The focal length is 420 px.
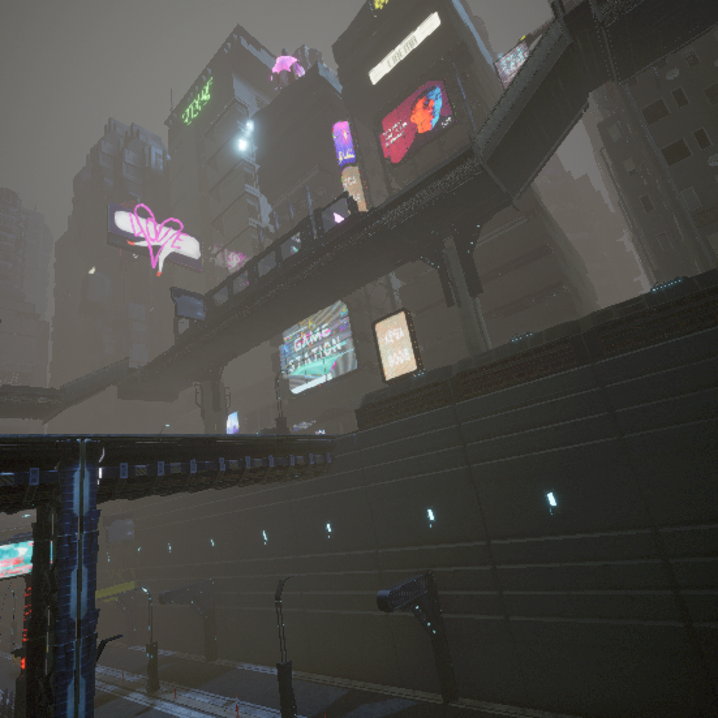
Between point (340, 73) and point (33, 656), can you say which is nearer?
point (33, 656)

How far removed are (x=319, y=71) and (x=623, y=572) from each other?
173 feet

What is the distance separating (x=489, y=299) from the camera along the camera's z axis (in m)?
30.4

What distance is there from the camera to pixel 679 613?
44.3 feet

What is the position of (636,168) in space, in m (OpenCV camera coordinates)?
(18.92, -12.99, 28.96)

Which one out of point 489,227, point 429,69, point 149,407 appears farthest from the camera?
point 149,407

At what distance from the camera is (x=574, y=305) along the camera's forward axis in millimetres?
26757

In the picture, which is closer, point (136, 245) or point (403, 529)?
point (403, 529)

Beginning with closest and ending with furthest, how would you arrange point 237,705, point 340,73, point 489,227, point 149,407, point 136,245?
point 237,705 < point 489,227 < point 340,73 < point 136,245 < point 149,407

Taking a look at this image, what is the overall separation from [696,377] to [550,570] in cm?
862

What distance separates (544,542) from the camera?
16.2 m

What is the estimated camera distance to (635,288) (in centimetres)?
7916

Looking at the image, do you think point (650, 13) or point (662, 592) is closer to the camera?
point (662, 592)

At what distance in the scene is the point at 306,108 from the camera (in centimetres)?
4702

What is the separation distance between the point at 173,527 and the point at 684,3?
43375 millimetres

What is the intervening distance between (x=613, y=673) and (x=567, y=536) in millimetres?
4500

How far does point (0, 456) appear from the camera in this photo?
12.1m

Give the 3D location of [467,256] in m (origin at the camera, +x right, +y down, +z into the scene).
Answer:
(6.24, -5.96, 24.32)

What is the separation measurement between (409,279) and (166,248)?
4256 centimetres

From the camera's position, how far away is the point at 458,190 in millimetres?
22653

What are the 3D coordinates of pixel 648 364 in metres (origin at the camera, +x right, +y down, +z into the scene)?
(10.22, 0.19, 14.94)

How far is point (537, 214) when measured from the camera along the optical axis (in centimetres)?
3065

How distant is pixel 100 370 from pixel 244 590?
2516 centimetres
